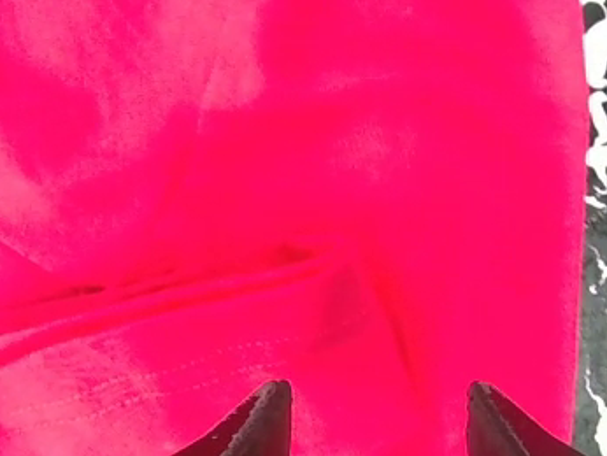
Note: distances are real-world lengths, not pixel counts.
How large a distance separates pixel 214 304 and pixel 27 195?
0.054 m

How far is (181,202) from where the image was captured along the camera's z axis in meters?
0.181

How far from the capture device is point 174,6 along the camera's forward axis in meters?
0.178

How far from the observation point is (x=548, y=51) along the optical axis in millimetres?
165

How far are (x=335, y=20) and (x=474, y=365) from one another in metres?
0.093

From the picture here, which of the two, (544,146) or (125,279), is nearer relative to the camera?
(544,146)

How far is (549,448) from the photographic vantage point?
0.097 meters

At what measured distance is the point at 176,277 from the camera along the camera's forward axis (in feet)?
0.611

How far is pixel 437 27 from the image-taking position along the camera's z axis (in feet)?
0.552

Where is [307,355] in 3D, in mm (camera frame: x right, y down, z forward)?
(1, 34, 181)

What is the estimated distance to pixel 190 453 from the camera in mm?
102

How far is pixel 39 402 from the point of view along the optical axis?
19.1cm

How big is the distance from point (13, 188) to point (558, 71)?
13.8cm

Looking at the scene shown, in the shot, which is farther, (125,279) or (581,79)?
(125,279)

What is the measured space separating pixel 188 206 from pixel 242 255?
0.018m

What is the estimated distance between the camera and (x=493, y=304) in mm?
170

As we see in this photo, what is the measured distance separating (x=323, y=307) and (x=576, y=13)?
0.312 ft

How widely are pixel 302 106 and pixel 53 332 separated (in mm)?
88

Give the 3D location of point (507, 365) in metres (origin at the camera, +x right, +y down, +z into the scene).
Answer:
(0.053, 0.035, 0.170)

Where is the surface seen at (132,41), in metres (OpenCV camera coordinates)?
(-0.041, -0.045, 0.179)
